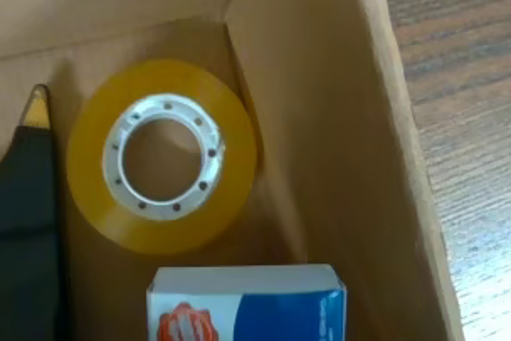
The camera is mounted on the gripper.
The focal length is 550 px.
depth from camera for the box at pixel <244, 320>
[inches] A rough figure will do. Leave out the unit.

3

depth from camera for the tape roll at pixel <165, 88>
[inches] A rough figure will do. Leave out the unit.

6

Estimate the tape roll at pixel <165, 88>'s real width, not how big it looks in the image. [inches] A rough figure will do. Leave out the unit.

2

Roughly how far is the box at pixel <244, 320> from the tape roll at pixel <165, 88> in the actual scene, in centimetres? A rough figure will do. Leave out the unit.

10

